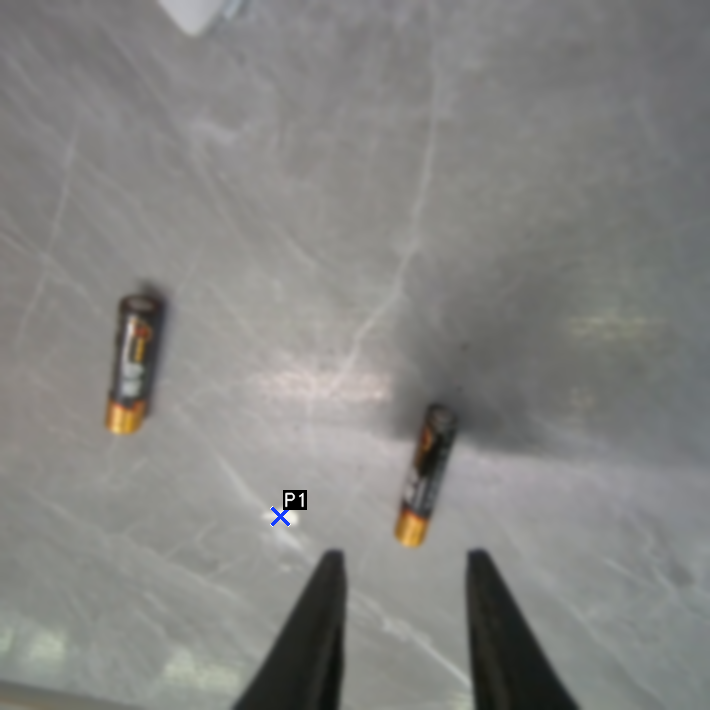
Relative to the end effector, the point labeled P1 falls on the left.
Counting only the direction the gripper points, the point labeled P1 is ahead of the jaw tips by 4.0 cm.
